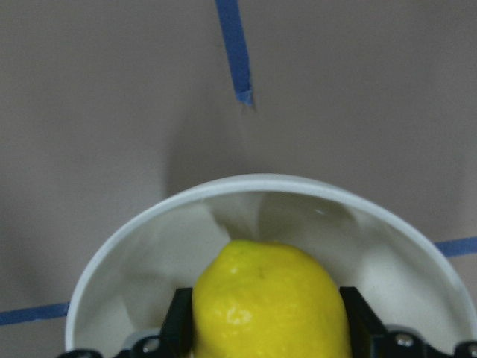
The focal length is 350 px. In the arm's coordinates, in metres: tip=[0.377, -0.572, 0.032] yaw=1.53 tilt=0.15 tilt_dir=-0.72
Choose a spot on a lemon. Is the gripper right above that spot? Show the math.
Lemon: at (268, 298)
Spot straight below the gripper: (265, 303)
Offset right in the picture ≈ 0.001 m
Offset up in the picture ≈ 0.018 m
Picture right, in the arm's axes = (cos(yaw), sin(yaw)) = (cos(1.53), sin(1.53)) = (0.041, 0.999)
Picture up, in the arm's axes = (-sin(yaw), cos(yaw)) = (-0.999, 0.041)
Move = offset right × picture right + offset up × picture up = 0.001 × (0.041, 0.999) + 0.018 × (-0.999, 0.041) = (-0.018, 0.002) m
New position = tip + move = (0.377, -0.572) + (-0.018, 0.002) = (0.359, -0.570) m
Distance to move = √((-0.018)² + 0.002²) = 0.018 m
Lined up (within 0.02 m)? 0.018 < 0.02, so yes
